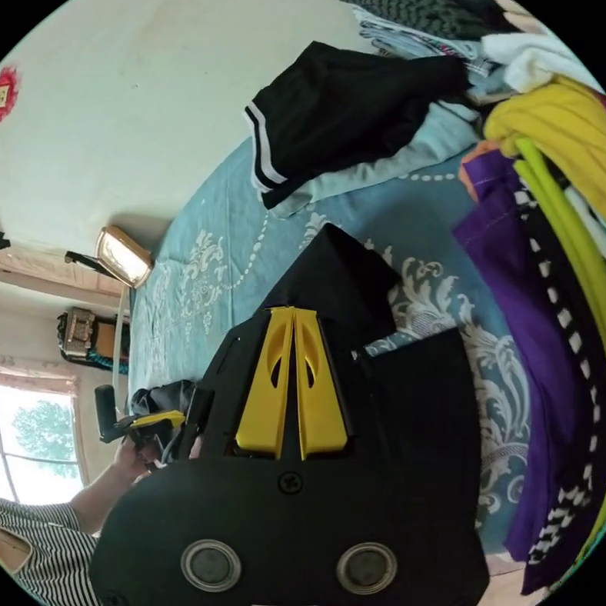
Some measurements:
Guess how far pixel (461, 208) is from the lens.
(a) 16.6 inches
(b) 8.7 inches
b
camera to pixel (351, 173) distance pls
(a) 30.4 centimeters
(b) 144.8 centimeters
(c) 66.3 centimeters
a
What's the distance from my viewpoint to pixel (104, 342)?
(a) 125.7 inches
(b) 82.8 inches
b
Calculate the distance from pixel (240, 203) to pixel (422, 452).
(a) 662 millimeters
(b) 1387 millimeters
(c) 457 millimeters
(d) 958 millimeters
a
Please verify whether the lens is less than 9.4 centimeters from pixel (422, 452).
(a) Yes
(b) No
b
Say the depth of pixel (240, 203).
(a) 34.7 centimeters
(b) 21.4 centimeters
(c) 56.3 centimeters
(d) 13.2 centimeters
c
